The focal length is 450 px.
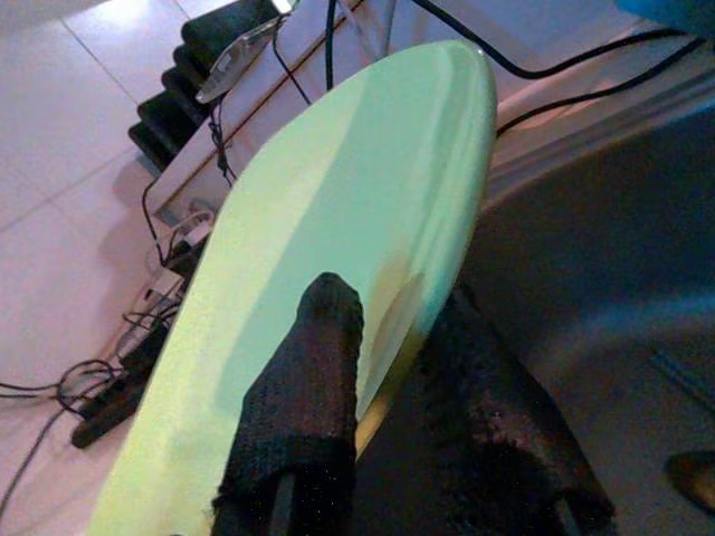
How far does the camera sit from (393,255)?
139 millimetres

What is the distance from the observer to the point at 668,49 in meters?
0.333

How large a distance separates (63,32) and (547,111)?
92.3 cm

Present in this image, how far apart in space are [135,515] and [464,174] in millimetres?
199

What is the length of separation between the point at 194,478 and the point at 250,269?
0.101m

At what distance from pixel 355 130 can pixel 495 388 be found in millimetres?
155

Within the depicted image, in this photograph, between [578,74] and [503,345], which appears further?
[578,74]

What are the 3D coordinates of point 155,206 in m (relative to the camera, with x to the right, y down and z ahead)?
(-0.412, -0.113, 0.906)

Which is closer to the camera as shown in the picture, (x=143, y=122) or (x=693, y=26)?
(x=693, y=26)

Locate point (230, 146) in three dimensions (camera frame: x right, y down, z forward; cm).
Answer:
(-18.9, -17.1, 66.2)

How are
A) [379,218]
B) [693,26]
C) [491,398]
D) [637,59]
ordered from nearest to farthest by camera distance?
[491,398]
[379,218]
[693,26]
[637,59]

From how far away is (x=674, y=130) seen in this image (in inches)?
11.64

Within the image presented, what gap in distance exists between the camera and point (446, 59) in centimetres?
14.3

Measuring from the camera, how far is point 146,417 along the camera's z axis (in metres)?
0.220

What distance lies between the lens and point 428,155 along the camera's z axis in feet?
0.468

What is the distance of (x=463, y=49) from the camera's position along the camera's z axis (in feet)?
0.436

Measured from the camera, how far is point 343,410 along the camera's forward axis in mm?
63

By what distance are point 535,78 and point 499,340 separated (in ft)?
1.085

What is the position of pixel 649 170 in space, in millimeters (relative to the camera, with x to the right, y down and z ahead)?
(208, -65, 315)

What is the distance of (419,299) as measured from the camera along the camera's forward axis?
3.25 inches

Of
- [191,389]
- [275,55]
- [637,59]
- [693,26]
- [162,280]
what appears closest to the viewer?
[191,389]

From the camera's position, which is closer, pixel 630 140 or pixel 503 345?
pixel 503 345

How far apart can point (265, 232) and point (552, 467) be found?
0.202 m
